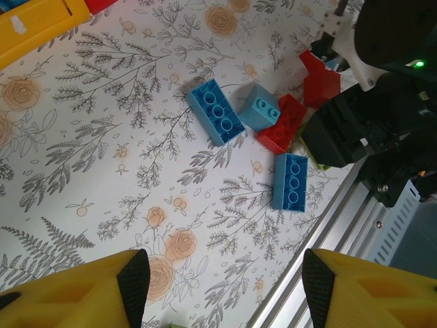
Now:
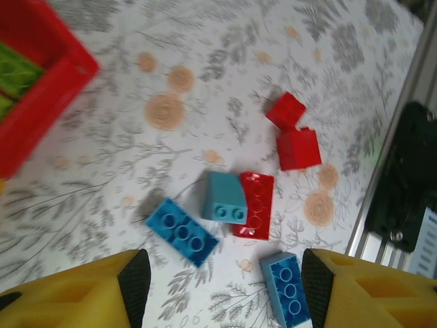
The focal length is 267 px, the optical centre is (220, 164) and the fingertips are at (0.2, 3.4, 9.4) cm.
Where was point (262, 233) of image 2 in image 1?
[282, 144]
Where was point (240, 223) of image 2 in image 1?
[272, 121]
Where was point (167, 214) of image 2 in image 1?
[209, 92]
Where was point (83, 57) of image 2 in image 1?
out of view
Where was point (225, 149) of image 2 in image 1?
[262, 69]
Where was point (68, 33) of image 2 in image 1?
out of view
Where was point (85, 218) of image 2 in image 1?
[139, 78]
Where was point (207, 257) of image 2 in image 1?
[230, 142]
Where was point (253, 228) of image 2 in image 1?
[277, 137]
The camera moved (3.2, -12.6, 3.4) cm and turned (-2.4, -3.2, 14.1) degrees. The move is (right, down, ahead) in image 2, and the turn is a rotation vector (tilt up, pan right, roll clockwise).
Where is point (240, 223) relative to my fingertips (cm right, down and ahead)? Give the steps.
Match in image 1: (272, 121)
Lens distortion: small
With the camera's turn undone = (272, 121) rotated by (2.4, 3.2, -14.1) degrees = (274, 95)
Shift in y = 95 - 223 = -128 px
Pixels from centre = 95 - 164 = -69 px
Depth = (focal length * move down - pixels from centre * move ahead) / shift = (267 * (-12.6) - (-69) * 3.4) / (-128) = (-3364.2 - (-234.6)) / (-128) = -3129.6 / (-128) = 24.4 cm
Right of the camera = (x - centre x) * depth / focal length = (240 - 220) * 24.4 / 267 = 1.8 cm
Down from the camera = (y - centre y) * depth / focal length = (223 - 164) * 24.4 / 267 = 5.4 cm
From the fingertips = (right, down, depth) - fingertips = (1.8, 5.4, 24.4) - (0.2, 3.4, 9.4) = (1.6, 2.0, 15.0) cm
Is that point where the fingertips would close? no
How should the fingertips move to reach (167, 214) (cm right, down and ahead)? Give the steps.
Match in image 1: (209, 92)
Lens distortion: small
With the camera's turn undone = (209, 92) rotated by (2.4, 3.2, -14.1) degrees = (205, 83)
Shift in y = 83 - 214 = -131 px
Pixels from centre = 83 - 164 = -81 px
Depth = (focal length * move down - pixels from centre * move ahead) / shift = (267 * (-12.6) - (-81) * 3.4) / (-131) = (-3364.2 - (-275.4)) / (-131) = -3088.8 / (-131) = 23.6 cm
Right of the camera = (x - centre x) * depth / focal length = (167 - 220) * 23.6 / 267 = -4.7 cm
Down from the camera = (y - centre y) * depth / focal length = (214 - 164) * 23.6 / 267 = 4.4 cm
From the fingertips = (right, down, depth) - fingertips = (-4.7, 4.4, 23.6) - (0.2, 3.4, 9.4) = (-4.9, 1.0, 14.2) cm
Is that point where the fingertips would close? no
